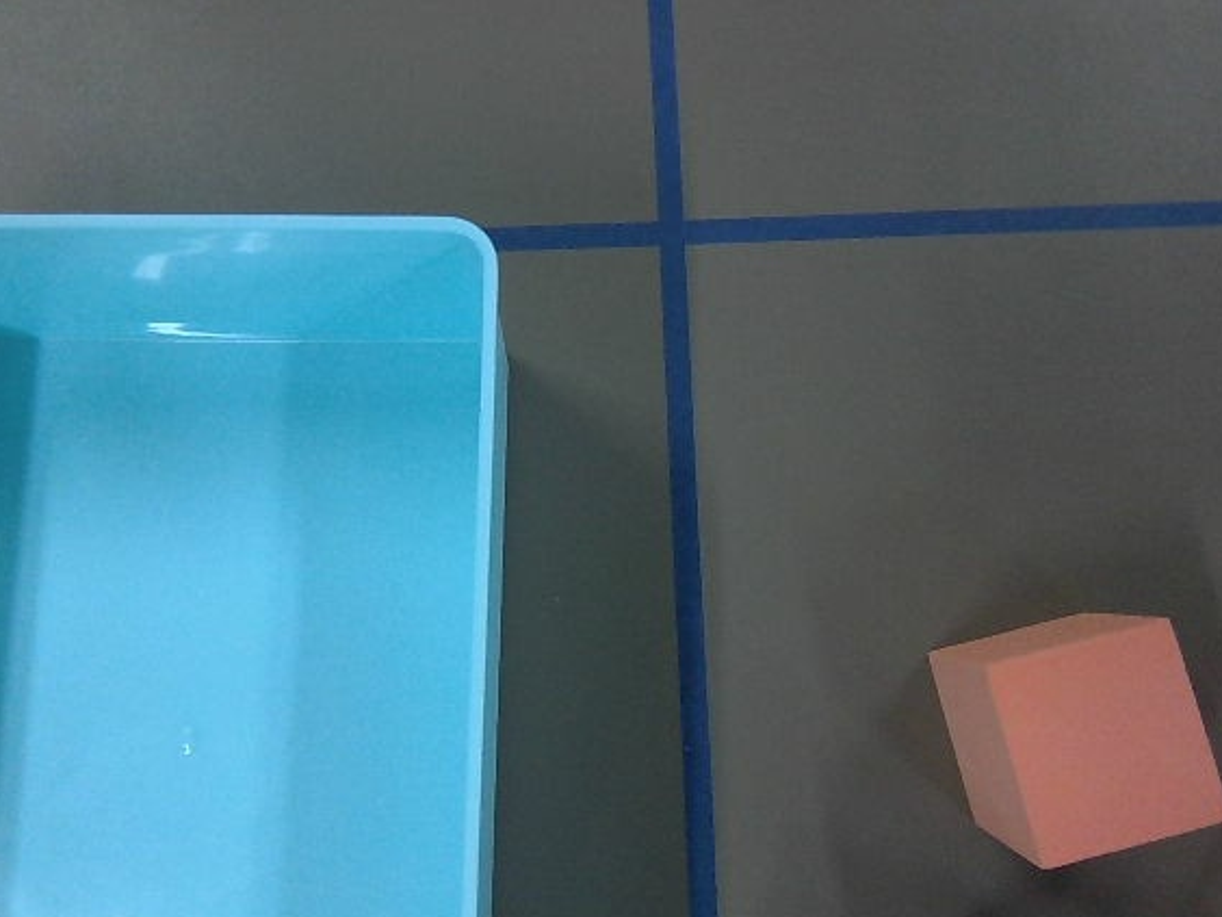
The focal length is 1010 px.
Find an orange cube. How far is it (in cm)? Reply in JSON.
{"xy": [1080, 738], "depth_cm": 30.4}
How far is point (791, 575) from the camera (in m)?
0.37
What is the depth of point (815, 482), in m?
0.38
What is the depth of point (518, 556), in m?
0.37
